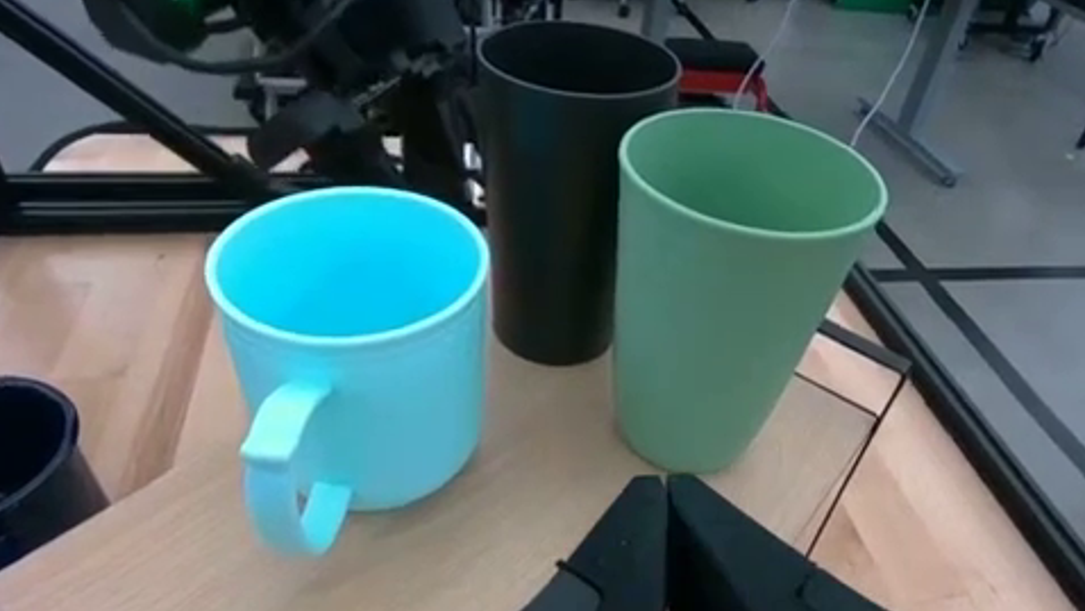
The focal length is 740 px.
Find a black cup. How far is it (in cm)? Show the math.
Position in the image: (614, 78)
Opposite edges: (579, 23), (579, 362)
Size in pixels = 362 − 23 = 339 px
Real size ≈ 14.2 cm
Depth = focal length × real size ÷ size in pixels = 740 × 14.2 ÷ 339 = 31.0 cm
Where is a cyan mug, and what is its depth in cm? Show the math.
Position in the image: (350, 264)
Opposite edges: (333, 189), (390, 507)
Size in pixels = √((390 − 333)² + (507 − 189)²) = 323 px
Real size ≈ 11.2 cm
Depth = focal length × real size ÷ size in pixels = 740 × 11.2 ÷ 323 = 25.7 cm
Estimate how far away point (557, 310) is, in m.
0.317
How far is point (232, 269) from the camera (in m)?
0.228
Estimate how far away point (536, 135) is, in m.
0.258
